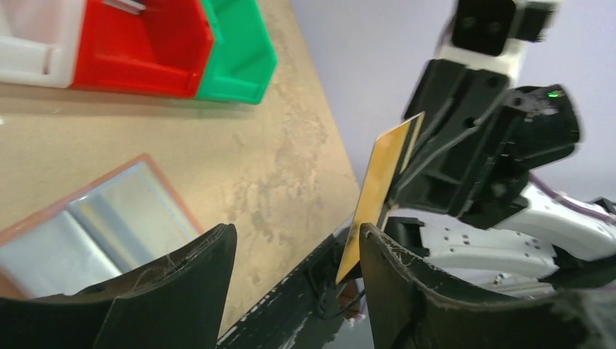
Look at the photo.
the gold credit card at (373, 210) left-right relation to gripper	Right
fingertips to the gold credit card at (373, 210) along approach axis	0.015 meters
